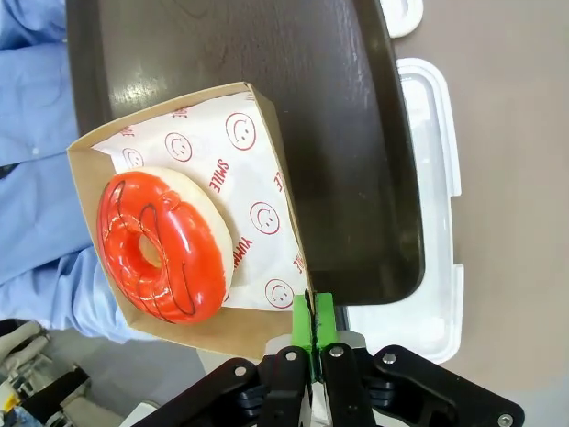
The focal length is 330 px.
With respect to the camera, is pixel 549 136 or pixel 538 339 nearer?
pixel 549 136

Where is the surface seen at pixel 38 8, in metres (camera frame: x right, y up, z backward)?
(-0.364, 0.305, -0.324)

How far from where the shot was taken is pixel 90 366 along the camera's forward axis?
2.866 meters

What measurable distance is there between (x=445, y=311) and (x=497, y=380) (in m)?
0.216

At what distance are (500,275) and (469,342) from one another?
0.434 ft

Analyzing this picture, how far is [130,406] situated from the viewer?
9.253 feet

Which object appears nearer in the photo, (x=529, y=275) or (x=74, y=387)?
(x=529, y=275)

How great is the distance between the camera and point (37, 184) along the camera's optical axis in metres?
0.419

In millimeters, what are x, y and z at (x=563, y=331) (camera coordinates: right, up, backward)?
(484, -203, -404)

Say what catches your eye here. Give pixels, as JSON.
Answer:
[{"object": "cardboard box", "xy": [231, 328]}, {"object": "red-glazed donut", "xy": [160, 246]}]

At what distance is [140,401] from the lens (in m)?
2.687

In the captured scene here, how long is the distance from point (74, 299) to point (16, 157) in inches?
9.36

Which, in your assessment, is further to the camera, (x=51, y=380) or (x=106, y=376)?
(x=51, y=380)

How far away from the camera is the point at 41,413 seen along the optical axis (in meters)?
2.358

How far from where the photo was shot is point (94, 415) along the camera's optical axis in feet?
11.094

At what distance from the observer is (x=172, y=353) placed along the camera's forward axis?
2190 mm

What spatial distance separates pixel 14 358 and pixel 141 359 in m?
2.068

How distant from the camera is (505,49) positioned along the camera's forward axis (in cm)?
33.3
